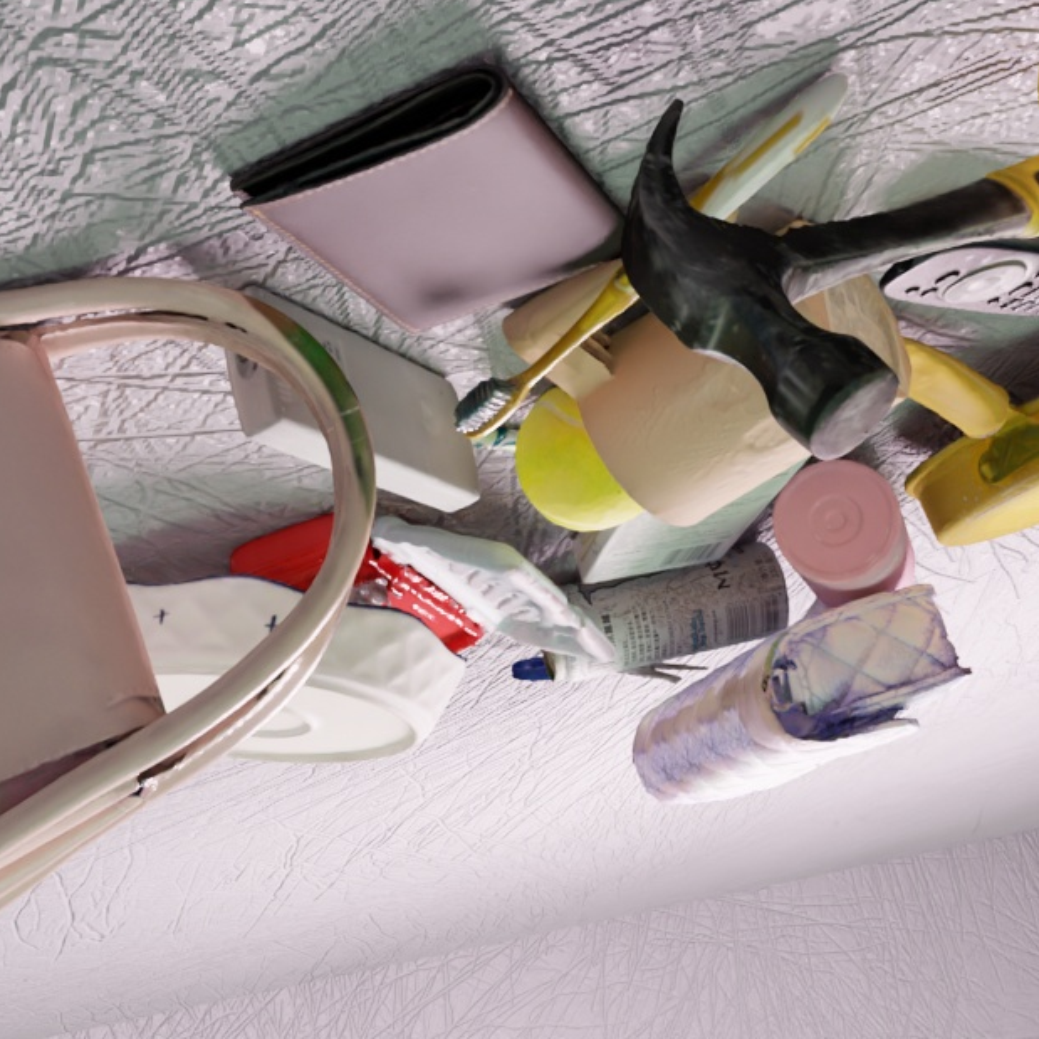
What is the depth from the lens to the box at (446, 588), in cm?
80.2
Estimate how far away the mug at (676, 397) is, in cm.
59.2
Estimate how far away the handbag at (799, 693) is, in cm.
86.3
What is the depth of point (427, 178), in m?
0.50
